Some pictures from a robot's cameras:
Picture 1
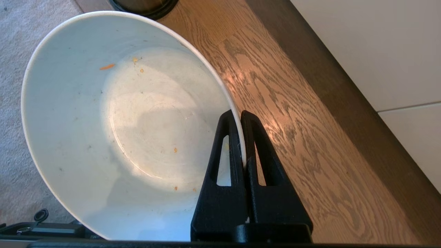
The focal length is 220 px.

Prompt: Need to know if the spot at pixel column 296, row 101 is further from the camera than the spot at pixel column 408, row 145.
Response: yep

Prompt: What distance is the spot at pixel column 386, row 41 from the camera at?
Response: approx. 0.388 m

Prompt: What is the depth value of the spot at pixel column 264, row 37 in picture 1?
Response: approx. 0.660 m

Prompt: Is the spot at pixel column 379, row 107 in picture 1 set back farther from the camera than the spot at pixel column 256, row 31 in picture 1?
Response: nope

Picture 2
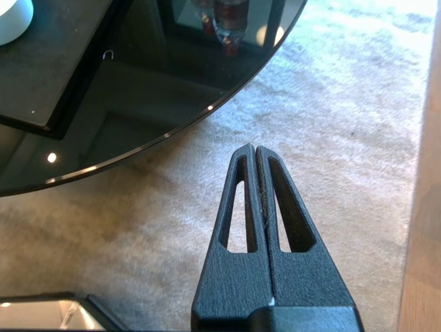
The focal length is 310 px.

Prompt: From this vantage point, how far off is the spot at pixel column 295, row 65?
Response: approx. 0.912 m

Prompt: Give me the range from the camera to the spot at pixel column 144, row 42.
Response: approx. 0.395 m

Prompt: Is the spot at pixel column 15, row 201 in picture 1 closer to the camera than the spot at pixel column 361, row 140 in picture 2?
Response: yep

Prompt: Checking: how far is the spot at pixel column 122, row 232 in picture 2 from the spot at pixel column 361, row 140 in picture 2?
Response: approx. 0.659 m

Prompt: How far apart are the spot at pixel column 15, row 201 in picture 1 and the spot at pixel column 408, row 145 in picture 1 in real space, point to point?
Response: approx. 1.048 m

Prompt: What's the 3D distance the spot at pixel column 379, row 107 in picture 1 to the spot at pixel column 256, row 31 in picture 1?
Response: approx. 0.386 m

